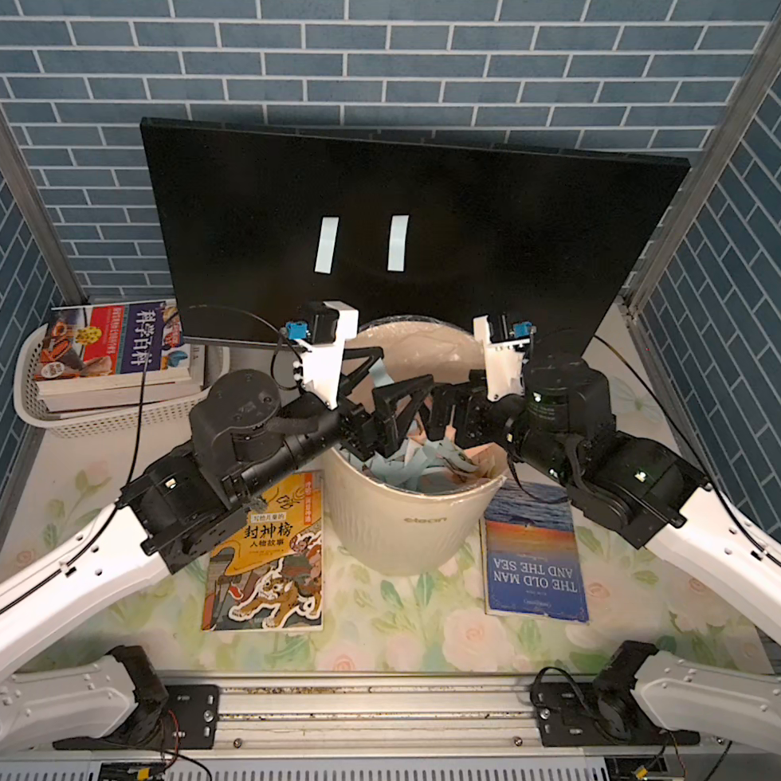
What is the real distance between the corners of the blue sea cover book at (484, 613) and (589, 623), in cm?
15.1
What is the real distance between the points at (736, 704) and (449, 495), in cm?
31.3
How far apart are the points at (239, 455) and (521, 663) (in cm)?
57.9
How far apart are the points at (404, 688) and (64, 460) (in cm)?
64.6
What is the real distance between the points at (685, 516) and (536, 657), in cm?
43.8
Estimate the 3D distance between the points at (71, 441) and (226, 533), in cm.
61.8
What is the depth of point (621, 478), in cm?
49.4
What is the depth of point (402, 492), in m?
0.633
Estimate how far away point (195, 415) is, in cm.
44.4
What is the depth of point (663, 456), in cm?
50.6
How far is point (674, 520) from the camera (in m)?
0.469
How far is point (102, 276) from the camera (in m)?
1.212
